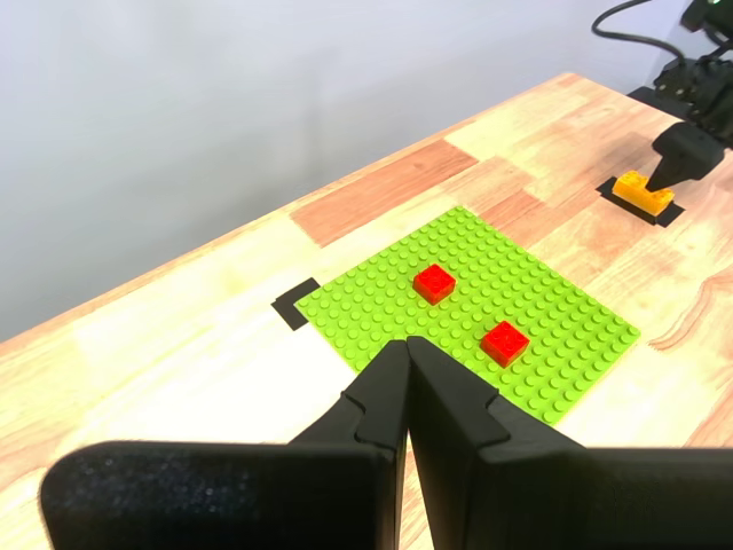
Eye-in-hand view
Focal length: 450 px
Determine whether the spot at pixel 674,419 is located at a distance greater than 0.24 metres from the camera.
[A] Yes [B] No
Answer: A
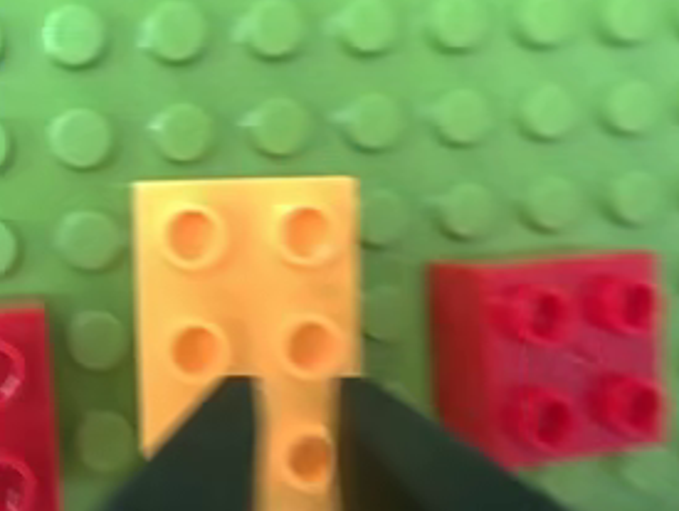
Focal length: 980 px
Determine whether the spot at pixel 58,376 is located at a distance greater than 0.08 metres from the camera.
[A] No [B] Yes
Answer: B
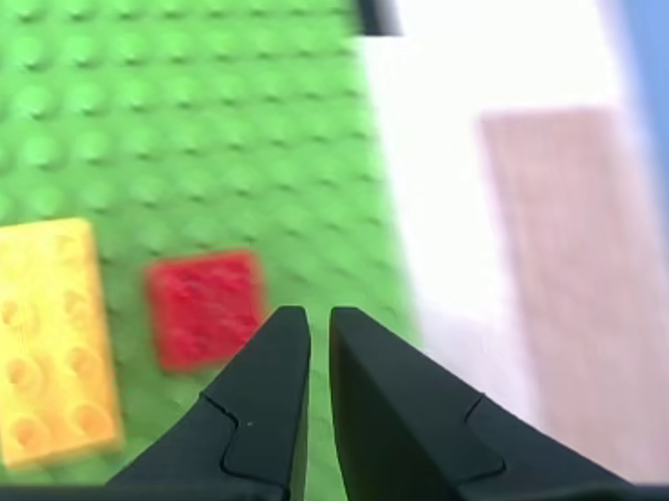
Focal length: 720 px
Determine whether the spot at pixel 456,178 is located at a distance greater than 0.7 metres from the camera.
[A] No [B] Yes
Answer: A
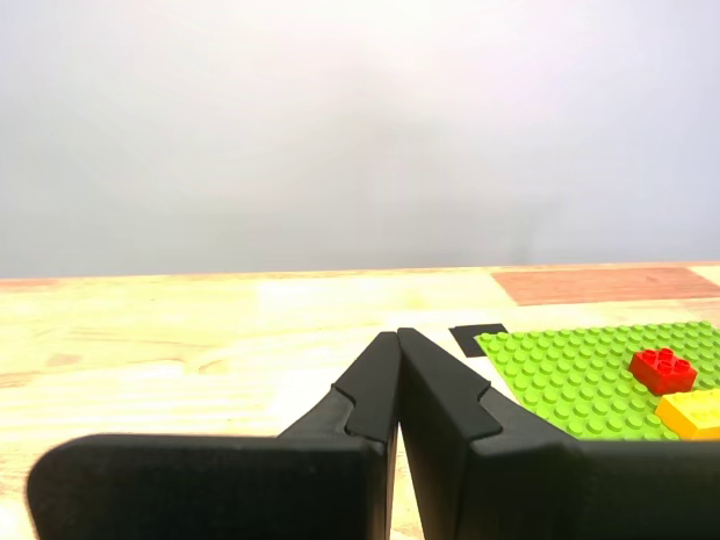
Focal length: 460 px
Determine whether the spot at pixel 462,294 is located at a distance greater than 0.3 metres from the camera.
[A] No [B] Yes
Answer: B
